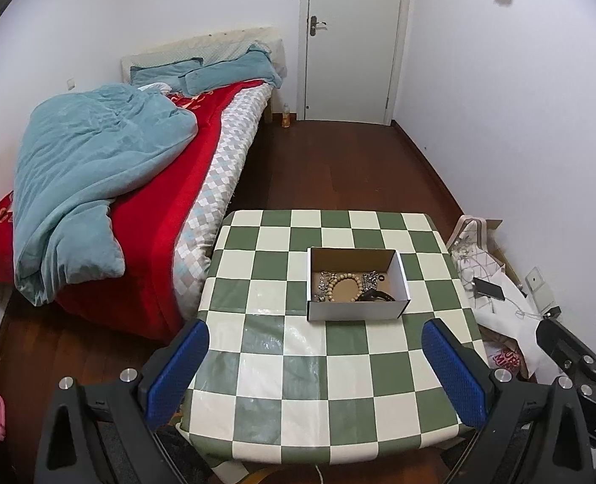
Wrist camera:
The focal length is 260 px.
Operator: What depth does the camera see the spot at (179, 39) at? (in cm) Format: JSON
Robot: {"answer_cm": 150.1}
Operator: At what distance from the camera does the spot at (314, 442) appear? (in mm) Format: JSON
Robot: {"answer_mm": 295}
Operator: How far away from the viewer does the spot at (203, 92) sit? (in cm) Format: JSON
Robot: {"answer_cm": 145.2}
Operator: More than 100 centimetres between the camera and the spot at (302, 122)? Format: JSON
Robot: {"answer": true}
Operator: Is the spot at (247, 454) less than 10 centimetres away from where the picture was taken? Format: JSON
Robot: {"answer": false}
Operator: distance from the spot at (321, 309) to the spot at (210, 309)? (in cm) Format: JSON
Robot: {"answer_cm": 20.5}
